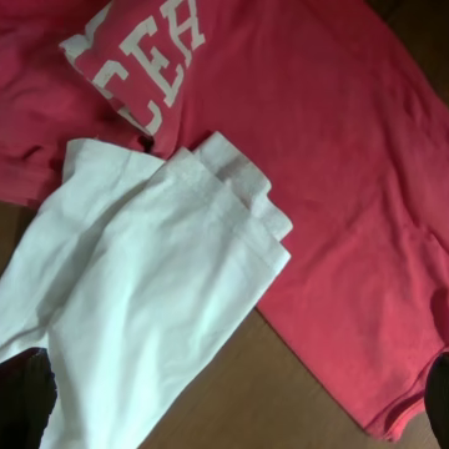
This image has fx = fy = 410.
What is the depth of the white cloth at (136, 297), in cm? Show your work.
Real span: about 17.1 cm
Edges: (25, 235), (221, 346)
Span in the image = sqrt((221 - 25)^2 + (346 - 235)^2) = 225 px
Depth = focal length * real span / span in the image = 410 * 17.1 / 225 = 31.2 cm
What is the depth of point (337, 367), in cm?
34.3
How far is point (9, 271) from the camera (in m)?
0.307
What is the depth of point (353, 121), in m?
0.339
